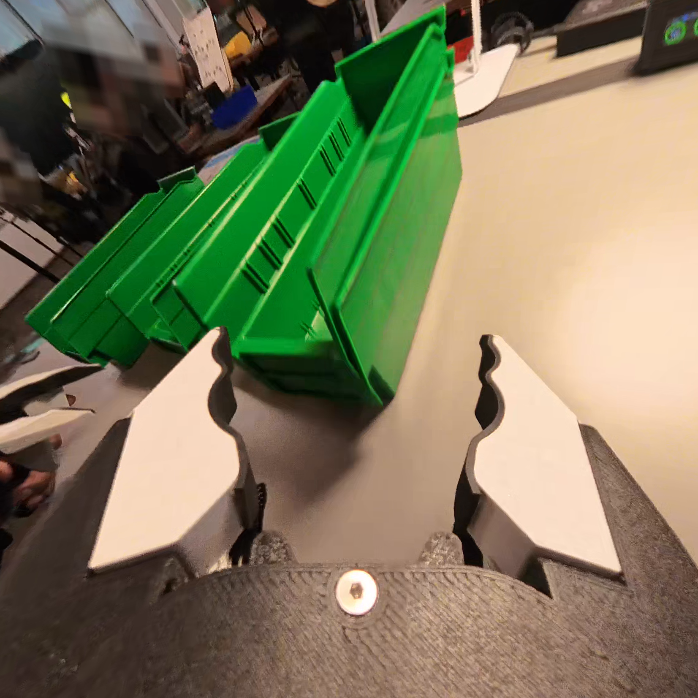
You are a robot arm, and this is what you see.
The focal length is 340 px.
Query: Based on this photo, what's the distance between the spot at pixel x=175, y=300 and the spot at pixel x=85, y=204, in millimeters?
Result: about 3840 mm
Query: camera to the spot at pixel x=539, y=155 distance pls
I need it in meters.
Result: about 0.318 m
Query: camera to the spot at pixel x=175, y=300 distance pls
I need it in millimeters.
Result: about 294 mm
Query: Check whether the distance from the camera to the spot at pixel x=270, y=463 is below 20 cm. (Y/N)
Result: N
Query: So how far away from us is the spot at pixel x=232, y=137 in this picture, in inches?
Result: about 88.0 in
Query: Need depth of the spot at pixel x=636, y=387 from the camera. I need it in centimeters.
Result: about 17.3 cm
